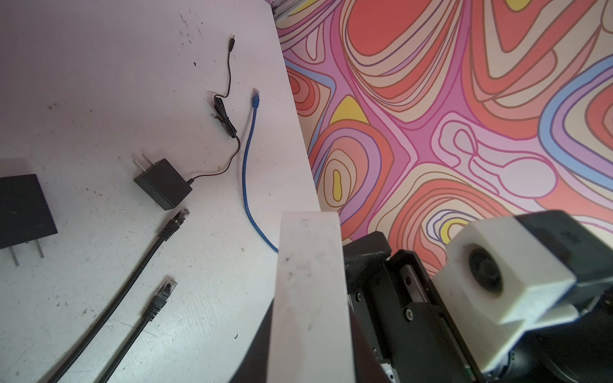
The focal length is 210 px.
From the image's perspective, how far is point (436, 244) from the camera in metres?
0.58

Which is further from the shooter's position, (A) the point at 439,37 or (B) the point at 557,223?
(A) the point at 439,37

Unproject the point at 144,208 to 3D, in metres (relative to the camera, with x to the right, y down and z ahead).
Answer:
(-0.198, 0.023, 0.257)

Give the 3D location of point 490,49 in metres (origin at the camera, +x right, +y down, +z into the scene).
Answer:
(0.383, -0.273, 0.452)

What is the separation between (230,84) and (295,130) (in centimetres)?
21.8

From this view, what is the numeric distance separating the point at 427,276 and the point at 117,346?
0.30m

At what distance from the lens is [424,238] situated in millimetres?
585

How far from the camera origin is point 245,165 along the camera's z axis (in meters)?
0.40

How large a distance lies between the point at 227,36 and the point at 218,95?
14.4 cm

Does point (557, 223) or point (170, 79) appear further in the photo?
point (170, 79)

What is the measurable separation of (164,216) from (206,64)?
0.828 ft

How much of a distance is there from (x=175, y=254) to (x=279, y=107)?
1.298ft

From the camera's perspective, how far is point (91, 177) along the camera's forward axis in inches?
8.70

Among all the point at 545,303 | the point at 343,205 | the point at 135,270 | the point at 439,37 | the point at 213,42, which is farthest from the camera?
the point at 343,205

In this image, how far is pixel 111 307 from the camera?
0.710ft

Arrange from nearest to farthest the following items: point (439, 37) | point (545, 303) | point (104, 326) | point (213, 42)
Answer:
point (545, 303)
point (104, 326)
point (213, 42)
point (439, 37)

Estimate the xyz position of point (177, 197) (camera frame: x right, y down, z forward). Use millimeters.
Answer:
(-164, 11, 268)

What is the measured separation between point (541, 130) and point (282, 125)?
555mm

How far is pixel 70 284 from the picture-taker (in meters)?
0.20

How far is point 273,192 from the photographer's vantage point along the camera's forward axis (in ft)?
1.54

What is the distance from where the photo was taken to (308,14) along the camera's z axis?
0.62 meters

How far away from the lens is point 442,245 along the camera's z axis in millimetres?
569

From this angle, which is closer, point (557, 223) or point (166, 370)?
point (557, 223)
